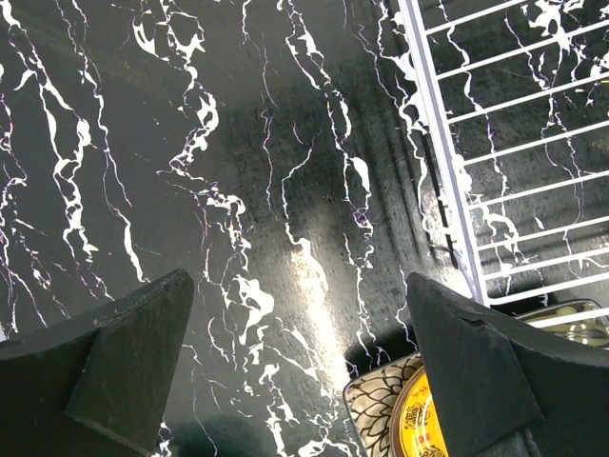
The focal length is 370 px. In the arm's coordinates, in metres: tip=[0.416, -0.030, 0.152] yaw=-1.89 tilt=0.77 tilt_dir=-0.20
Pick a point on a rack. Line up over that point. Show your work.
Rack: at (445, 162)
Spot straight below the gripper: (323, 238)
Error right in the picture ≈ 0.087 m
Error up in the picture ≈ 0.058 m
Picture right, in the arm's axes = (cos(yaw), sin(yaw)) = (cos(-1.89), sin(-1.89)) = (-0.314, -0.949)
Picture up, in the arm's axes = (-sin(yaw), cos(yaw)) = (0.949, -0.314)
Move = error right × picture right + error up × picture up = 0.087 × (-0.314, -0.949) + 0.058 × (0.949, -0.314) = (0.028, -0.101) m
New position = tip + move = (0.416, -0.030) + (0.028, -0.101) = (0.444, -0.131) m
Length of the move = √(0.028² + (-0.101)²) = 0.105 m
Lined up before the move (within 0.02 m)? 0.105 ≥ 0.02, so no
